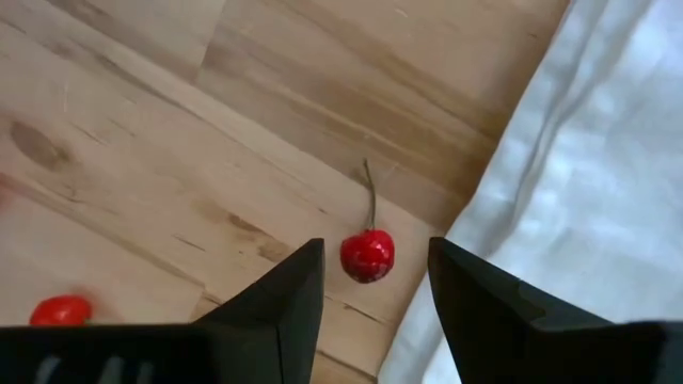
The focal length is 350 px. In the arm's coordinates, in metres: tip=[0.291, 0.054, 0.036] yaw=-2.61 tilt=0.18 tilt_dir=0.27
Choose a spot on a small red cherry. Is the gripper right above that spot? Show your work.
Small red cherry: at (366, 251)
Spot straight below the gripper: (391, 203)
Gap right in the picture ≈ -0.009 m
Gap up in the picture ≈ -0.017 m
Picture right, in the arm's axes = (cos(yaw), sin(yaw)) = (cos(-2.61), sin(-2.61)) = (-0.862, -0.507)
Picture up, in the arm's axes = (-sin(yaw), cos(yaw)) = (0.507, -0.862)
Move = gap right · picture right + gap up · picture up = -0.009 · (-0.862, -0.507) + (-0.017) · (0.507, -0.862) = (-0.001, 0.019) m
New position = tip + move = (0.291, 0.054) + (-0.001, 0.019) = (0.290, 0.073) m
Distance to move = √((-0.001)² + 0.019²) = 0.019 m
Lined up (within 0.02 m)? 0.019 < 0.02, so yes
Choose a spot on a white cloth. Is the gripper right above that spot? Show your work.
White cloth: at (570, 219)
Spot straight below the gripper: (391, 203)
Gap right in the picture ≈ 0.067 m
Gap up in the picture ≈ 0.002 m
Picture right, in the arm's axes = (cos(yaw), sin(yaw)) = (cos(-2.61), sin(-2.61)) = (-0.862, -0.507)
Picture up, in the arm's axes = (-sin(yaw), cos(yaw)) = (0.507, -0.862)
Move = gap right · picture right + gap up · picture up = 0.067 · (-0.862, -0.507) + 0.002 · (0.507, -0.862) = (-0.057, -0.036) m
New position = tip + move = (0.291, 0.054) + (-0.057, -0.036) = (0.234, 0.018) m
Distance to move = √((-0.057)² + (-0.036)²) = 0.067 m
Lined up (within 0.02 m)? 0.067 ≥ 0.02, so no
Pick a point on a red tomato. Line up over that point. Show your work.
Red tomato: at (65, 309)
Spot straight below the gripper: (391, 203)
Gap right in the picture ≈ -0.162 m
Gap up in the picture ≈ -0.060 m
Picture right, in the arm's axes = (cos(yaw), sin(yaw)) = (cos(-2.61), sin(-2.61)) = (-0.862, -0.507)
Picture up, in the arm's axes = (-sin(yaw), cos(yaw)) = (0.507, -0.862)
Move = gap right · picture right + gap up · picture up = -0.162 · (-0.862, -0.507) + (-0.060) · (0.507, -0.862) = (0.109, 0.134) m
New position = tip + move = (0.291, 0.054) + (0.109, 0.134) = (0.400, 0.188) m
Distance to move = √(0.109² + 0.134²) = 0.173 m
Lined up before the move (within 0.02 m)? 0.173 ≥ 0.02, so no
